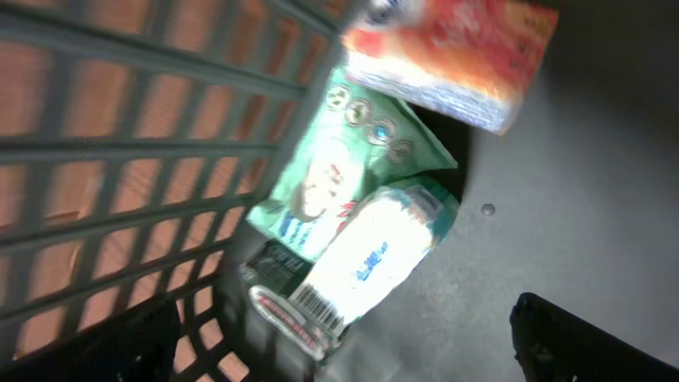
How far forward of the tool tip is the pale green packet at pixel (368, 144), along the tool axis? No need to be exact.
approx. 0.08m
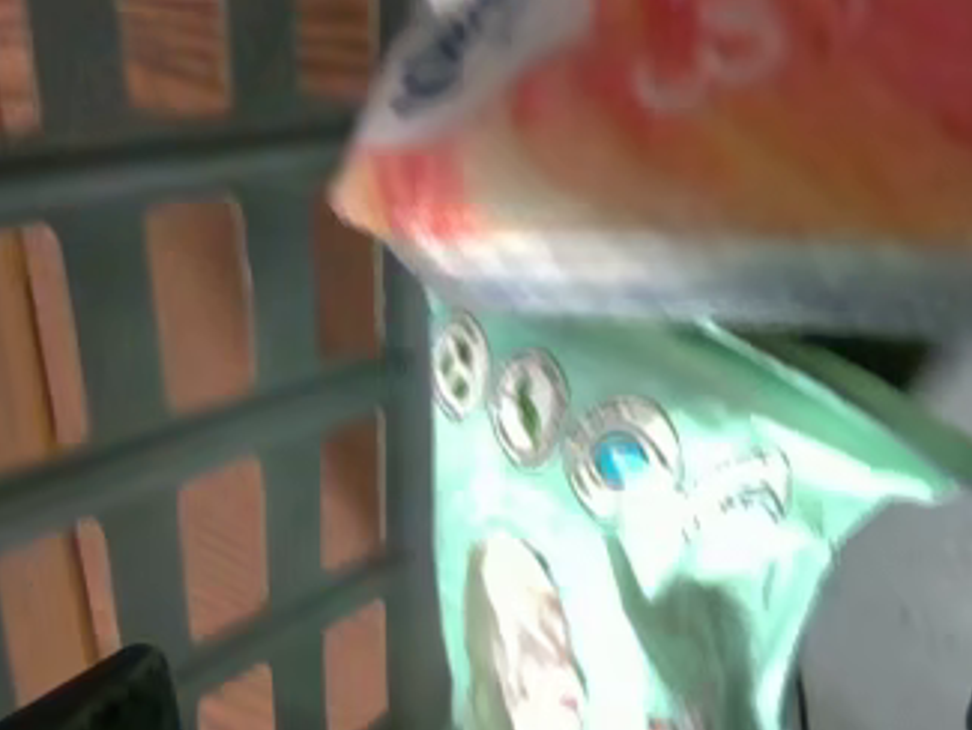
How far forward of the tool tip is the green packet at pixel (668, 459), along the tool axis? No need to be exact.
approx. 0.02m
